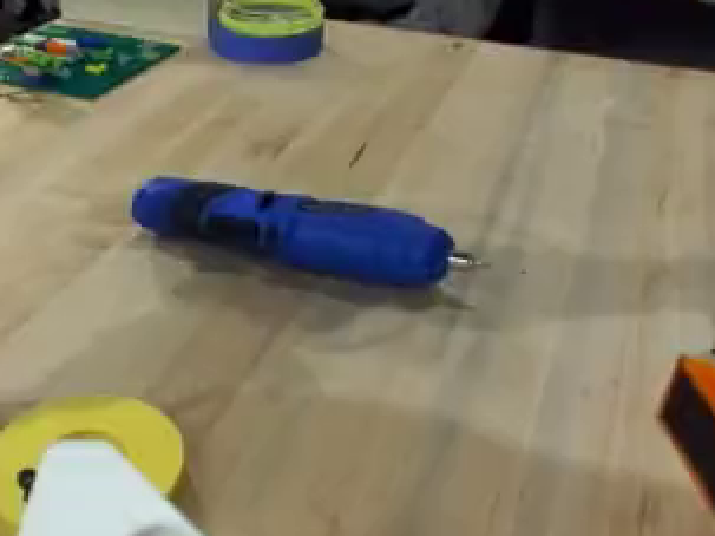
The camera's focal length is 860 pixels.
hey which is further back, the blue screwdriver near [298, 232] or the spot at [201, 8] The spot at [201, 8]
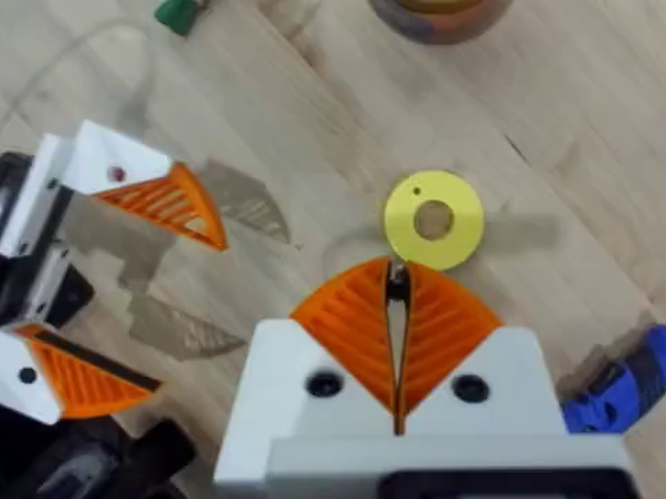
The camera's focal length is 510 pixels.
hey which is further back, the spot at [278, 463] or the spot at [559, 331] The spot at [559, 331]
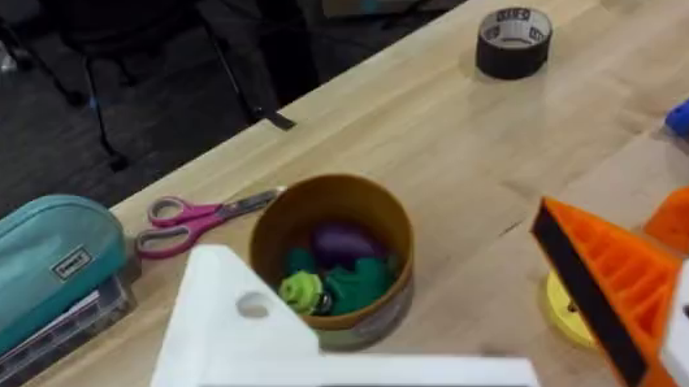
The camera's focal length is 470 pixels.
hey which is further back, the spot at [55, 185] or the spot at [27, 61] The spot at [27, 61]
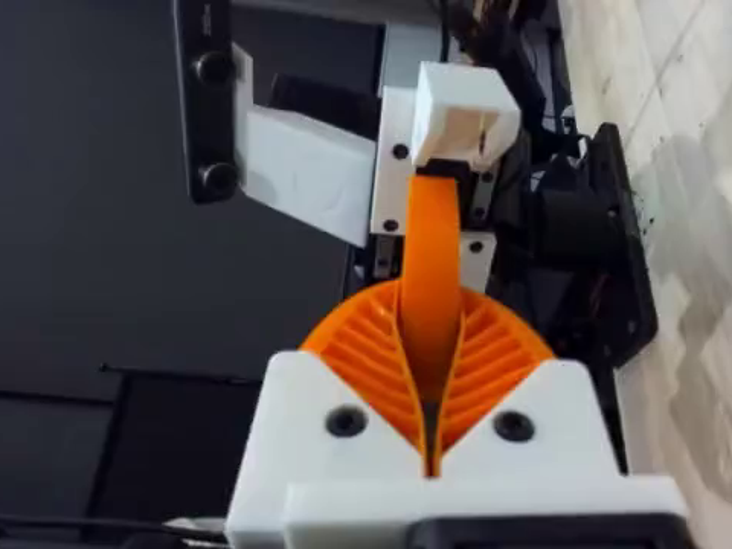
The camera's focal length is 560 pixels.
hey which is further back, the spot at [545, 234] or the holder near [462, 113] The spot at [545, 234]
